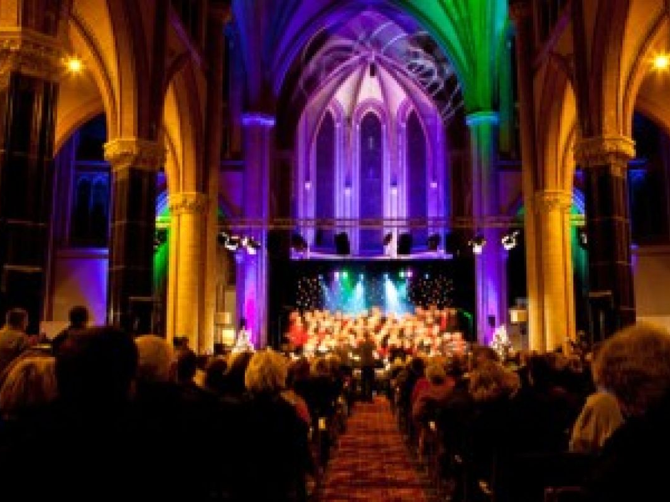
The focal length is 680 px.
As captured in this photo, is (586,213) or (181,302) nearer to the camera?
(586,213)

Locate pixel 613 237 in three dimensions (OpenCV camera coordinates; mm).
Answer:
(5180, -250, 12274)

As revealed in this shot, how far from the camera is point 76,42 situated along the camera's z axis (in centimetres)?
1415

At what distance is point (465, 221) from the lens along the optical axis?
23229 mm

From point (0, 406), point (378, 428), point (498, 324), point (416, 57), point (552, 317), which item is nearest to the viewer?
point (0, 406)

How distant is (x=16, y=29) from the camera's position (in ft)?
29.8

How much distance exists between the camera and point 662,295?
21.5 meters

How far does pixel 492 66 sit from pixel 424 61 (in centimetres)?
680

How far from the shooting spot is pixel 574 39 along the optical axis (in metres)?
13.1

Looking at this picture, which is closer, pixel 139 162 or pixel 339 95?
pixel 139 162

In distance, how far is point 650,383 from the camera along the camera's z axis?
73.3 inches

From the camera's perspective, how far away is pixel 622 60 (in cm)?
1352

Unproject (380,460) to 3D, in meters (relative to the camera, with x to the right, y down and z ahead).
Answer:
(0.59, 2.69, 8.67)

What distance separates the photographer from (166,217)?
25.7 meters

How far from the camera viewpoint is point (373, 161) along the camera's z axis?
32.4 meters

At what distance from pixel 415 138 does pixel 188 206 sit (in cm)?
1755

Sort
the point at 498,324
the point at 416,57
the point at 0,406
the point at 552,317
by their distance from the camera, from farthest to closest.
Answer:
1. the point at 416,57
2. the point at 498,324
3. the point at 552,317
4. the point at 0,406

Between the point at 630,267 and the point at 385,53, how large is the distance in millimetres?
21488

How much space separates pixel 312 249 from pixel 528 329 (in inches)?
571

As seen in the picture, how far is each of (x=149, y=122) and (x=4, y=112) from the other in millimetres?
4543

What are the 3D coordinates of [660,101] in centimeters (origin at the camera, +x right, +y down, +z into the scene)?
(890, -409, 1799)

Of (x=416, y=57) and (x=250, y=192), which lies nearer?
(x=250, y=192)

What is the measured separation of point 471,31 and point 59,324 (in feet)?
55.7
